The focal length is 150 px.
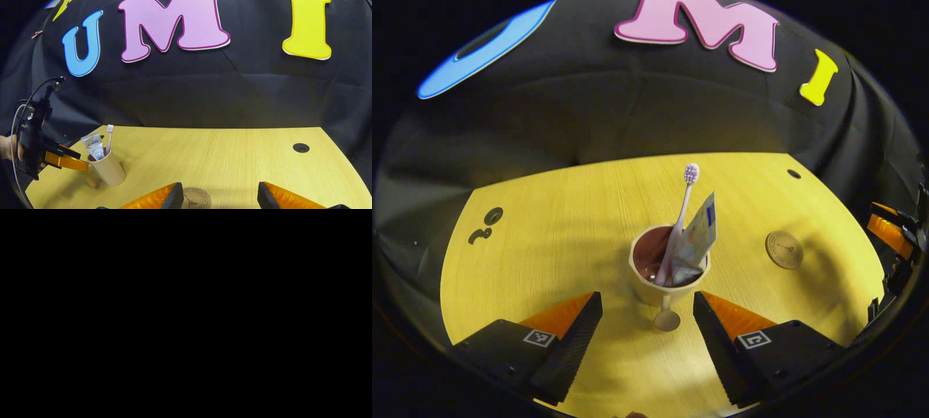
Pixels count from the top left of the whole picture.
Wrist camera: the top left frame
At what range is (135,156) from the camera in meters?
0.456

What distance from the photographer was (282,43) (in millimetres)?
337

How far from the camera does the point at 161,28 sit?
407 mm

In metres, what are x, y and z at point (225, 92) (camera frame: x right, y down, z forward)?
(0.125, -0.043, 0.476)

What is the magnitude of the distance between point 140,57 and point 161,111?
0.249 metres

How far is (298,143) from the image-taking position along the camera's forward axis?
0.364 meters

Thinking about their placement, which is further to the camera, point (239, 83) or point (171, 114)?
point (171, 114)

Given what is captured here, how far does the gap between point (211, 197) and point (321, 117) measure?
499 millimetres

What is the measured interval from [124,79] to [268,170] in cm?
58.0

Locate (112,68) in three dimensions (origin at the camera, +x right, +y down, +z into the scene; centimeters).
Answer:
(-29.0, -16.1, 53.0)

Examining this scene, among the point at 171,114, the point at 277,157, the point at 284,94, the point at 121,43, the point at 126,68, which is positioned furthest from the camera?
the point at 171,114

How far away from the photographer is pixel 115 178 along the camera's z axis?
12.77 inches

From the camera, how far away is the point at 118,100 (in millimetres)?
620

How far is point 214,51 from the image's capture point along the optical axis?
16.30 inches

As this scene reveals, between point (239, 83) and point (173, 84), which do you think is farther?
point (173, 84)

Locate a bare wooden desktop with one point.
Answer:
[236, 158]

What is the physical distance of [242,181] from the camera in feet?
0.914

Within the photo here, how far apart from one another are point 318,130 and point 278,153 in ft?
0.789
